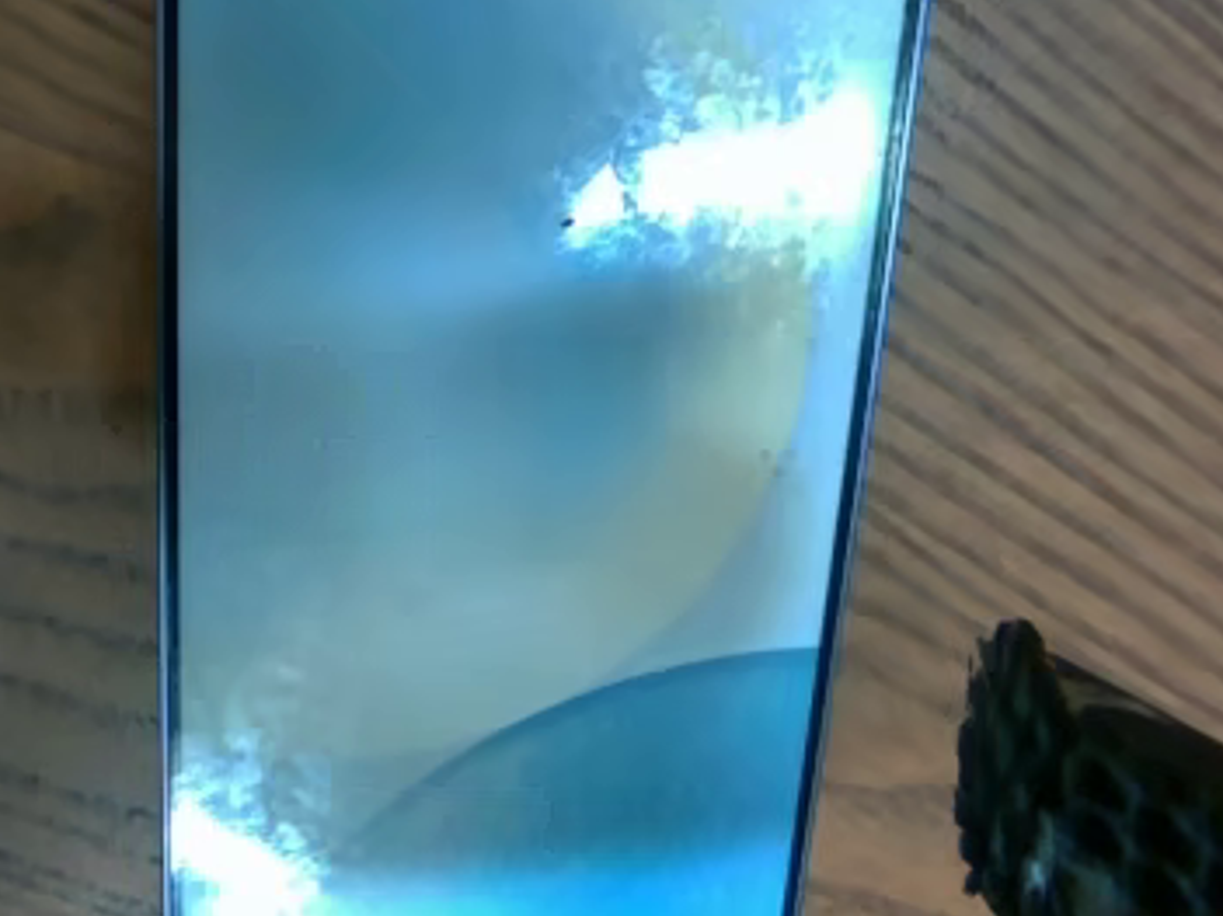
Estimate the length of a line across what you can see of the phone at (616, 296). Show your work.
Actual size ≈ 7.5 cm
Edge pixels: (165, 296), (883, 296)
Size in the image = 883 − 165 = 718 px
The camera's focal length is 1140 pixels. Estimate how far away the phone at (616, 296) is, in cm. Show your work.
Depth = focal length × actual size / size in the image = 1140 × 7.5 / 718 = 11.9 cm
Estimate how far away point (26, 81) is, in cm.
11.8
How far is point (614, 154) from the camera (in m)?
0.116
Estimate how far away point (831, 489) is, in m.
0.124
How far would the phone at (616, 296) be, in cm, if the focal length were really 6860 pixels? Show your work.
Depth = focal length × actual size / size in the image = 6860 × 7.5 / 718 = 71.7 cm
